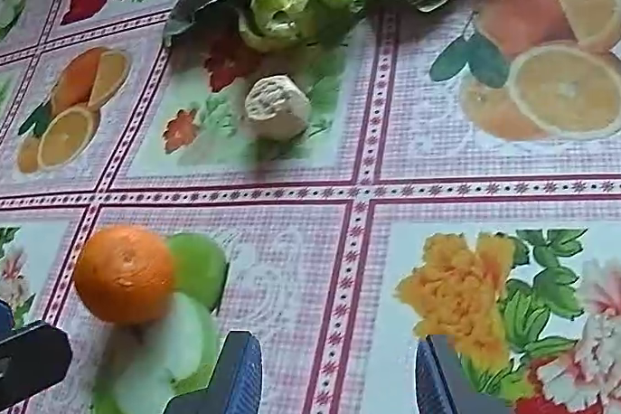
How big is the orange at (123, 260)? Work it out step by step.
Real size ≈ 3.3 cm
Opposite edges: (123, 225), (123, 324)
Apparent size = 324 - 225 = 99 px
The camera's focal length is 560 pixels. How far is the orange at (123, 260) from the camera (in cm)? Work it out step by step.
Distance = focal length · real size / apparent size = 560 · 3.3 / 99 = 18.7 cm
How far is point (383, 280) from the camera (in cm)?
16.9
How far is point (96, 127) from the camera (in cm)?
26.9
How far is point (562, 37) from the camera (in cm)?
19.5
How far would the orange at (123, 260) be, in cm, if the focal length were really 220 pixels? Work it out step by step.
Distance = focal length · real size / apparent size = 220 · 3.3 / 99 = 7.3 cm
